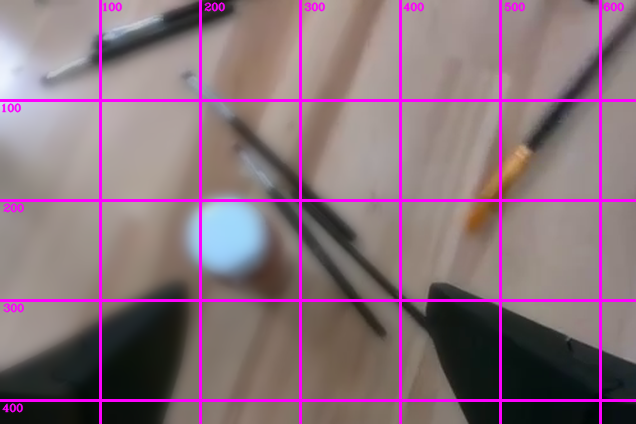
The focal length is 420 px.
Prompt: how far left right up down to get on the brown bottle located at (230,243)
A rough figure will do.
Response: 23 millimetres to the left, 4 millimetres up

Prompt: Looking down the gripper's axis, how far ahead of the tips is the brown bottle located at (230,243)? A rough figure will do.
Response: 34 millimetres

